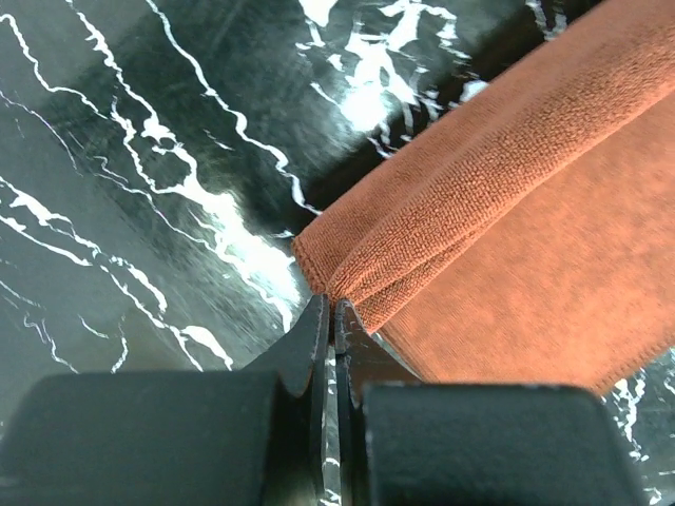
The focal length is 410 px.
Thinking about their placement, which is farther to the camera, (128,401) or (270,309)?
(270,309)

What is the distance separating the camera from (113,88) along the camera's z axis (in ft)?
0.550

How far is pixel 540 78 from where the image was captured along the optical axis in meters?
0.157

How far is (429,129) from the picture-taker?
172mm

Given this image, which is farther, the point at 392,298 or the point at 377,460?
the point at 392,298

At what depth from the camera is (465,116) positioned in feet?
0.550

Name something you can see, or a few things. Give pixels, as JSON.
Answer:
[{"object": "cloth", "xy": [507, 210]}]

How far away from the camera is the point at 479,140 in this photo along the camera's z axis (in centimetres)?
14.9

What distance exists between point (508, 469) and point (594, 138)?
14.9cm

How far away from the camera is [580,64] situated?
148 mm

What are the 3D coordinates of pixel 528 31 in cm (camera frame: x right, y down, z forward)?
(8.6, -10.2, 18.4)

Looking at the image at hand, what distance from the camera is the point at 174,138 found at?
0.586 ft

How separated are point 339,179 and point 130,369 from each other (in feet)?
0.494

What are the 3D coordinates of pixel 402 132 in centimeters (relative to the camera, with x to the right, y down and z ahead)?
(3.0, -5.8, 19.3)

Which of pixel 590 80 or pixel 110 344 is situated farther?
pixel 110 344

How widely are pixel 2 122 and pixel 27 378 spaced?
13.0 centimetres

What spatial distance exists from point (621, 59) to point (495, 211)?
70 millimetres

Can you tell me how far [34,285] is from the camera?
0.194 metres
